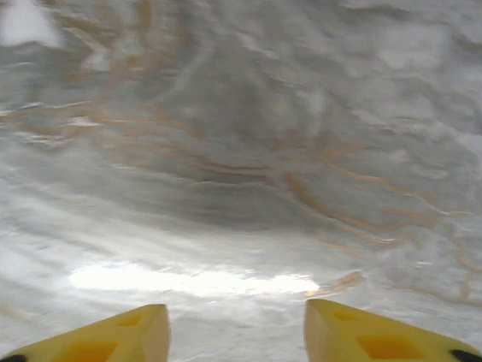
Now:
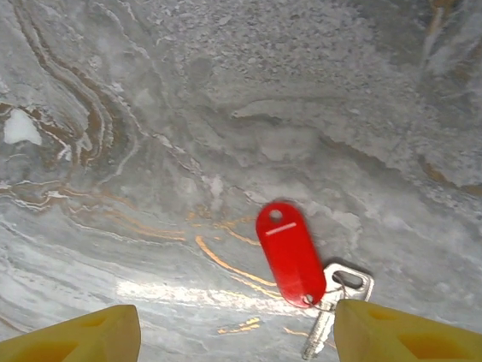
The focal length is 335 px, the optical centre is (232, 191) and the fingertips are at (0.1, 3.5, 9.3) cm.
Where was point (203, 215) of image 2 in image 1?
[296, 143]
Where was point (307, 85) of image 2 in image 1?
out of view
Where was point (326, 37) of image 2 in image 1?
out of view
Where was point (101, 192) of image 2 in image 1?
[151, 117]
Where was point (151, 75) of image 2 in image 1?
out of view
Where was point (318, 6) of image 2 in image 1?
out of view
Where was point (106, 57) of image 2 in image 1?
out of view
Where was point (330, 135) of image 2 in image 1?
[467, 34]
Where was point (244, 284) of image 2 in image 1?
[344, 232]
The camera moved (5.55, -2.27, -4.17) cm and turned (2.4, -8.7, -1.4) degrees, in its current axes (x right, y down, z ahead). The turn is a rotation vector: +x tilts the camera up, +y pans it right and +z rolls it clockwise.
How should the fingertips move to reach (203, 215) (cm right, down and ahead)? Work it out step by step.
Match in image 1: (296, 143)
Lens distortion: small
Without the rotation = (296, 143) rotated by (-2.4, 8.7, 1.4) degrees = (351, 158)
Parallax in x = 351 - 203 = 148 px
Pixels from centre = 351 - 232 = 119 px
Depth = (focal length × move right - pixels from centre × move ahead) / parallax = (335 × 5.55 - 119 × (-4.17)) / 148 = (1859.25 - (-496.23)) / 148 = 2355.48 / 148 = 15.9 cm
Right of the camera = (x - centre x) × depth / focal length = (203 - 232) × 15.9 / 335 = -1.4 cm
Down from the camera = (y - centre y) × depth / focal length = (215 - 191) × 15.9 / 335 = 1.1 cm
From the fingertips = (right, down, depth) - fingertips = (-1.4, 1.1, 15.9) - (0.1, 3.5, 9.3) = (-1.5, -2.4, 6.6) cm
Between the fingers? no
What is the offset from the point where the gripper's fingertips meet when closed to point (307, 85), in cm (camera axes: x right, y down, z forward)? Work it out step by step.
Match in image 1: out of view, so can't triangulate
Estimated depth ≈ 14.0 cm
Right of the camera = (x - centre x) × depth / focal length = (307 - 232) × 14.0 / 335 = 3.1 cm
Down from the camera = (y - centre y) × depth / focal length = (85 - 191) × 14.0 / 335 = -4.4 cm
From the fingertips = (right, down, depth) - fingertips = (3.1, -4.4, 14.0) - (0.1, 3.5, 9.3) = (3.0, -7.9, 4.7) cm
Between the fingers? no
